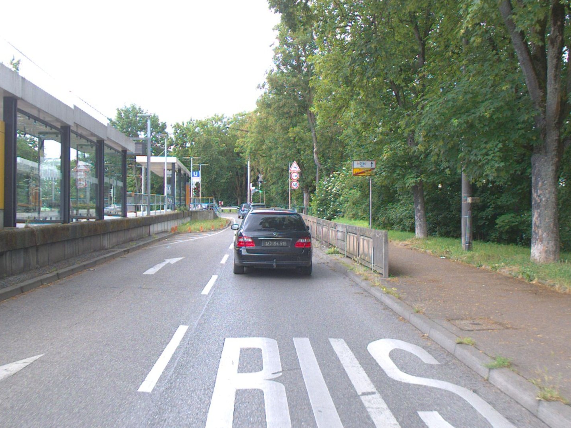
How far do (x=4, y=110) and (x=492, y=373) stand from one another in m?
11.2

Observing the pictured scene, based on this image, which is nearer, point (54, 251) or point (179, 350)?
point (179, 350)

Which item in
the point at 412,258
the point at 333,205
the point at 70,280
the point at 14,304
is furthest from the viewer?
the point at 333,205

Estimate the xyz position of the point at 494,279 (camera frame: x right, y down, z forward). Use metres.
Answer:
(3.97, 1.18, 12.26)

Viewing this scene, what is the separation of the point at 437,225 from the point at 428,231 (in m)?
2.76

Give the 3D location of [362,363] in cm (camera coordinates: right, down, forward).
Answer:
(79, 145, 652)

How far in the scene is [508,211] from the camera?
2390 cm

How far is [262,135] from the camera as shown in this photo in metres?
68.4

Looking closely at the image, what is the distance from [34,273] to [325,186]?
1381 inches

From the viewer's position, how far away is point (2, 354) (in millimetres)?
6577

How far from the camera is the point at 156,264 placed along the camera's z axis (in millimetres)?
16713

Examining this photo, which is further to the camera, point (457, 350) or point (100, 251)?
point (100, 251)

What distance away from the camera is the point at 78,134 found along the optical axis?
16.5m

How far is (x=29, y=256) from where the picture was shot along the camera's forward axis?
12.6 metres

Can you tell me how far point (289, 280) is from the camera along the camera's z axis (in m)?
13.7

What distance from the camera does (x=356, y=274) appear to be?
45.7 feet

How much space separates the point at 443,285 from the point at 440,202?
1391 centimetres

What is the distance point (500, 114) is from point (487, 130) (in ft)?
1.78

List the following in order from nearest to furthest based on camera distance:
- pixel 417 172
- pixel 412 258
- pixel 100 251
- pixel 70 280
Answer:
pixel 70 280 → pixel 412 258 → pixel 100 251 → pixel 417 172

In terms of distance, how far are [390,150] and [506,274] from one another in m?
10.2

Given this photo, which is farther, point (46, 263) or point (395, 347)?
point (46, 263)

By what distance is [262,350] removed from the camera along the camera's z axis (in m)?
7.06

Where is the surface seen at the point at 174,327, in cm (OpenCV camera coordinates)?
(-143, 140, 825)
